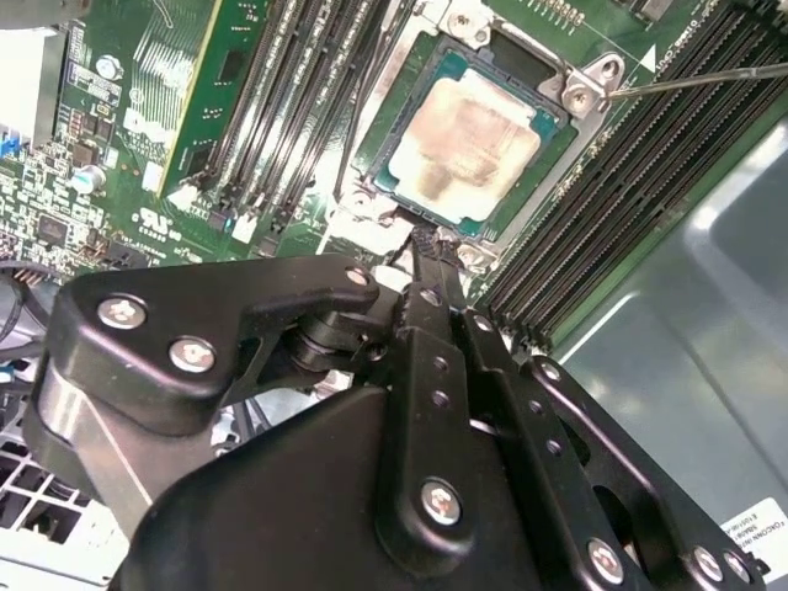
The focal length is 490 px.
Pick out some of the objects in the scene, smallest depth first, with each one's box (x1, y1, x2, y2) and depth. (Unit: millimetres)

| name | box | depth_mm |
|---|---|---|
| metal lever rod | [608, 63, 788, 100] | 127 |
| green motherboard | [0, 0, 788, 339] | 147 |
| silver capacitor | [95, 55, 124, 81] | 165 |
| silver capacitor | [70, 165, 107, 195] | 183 |
| black cable | [233, 401, 255, 443] | 210 |
| black cable | [22, 286, 50, 330] | 224 |

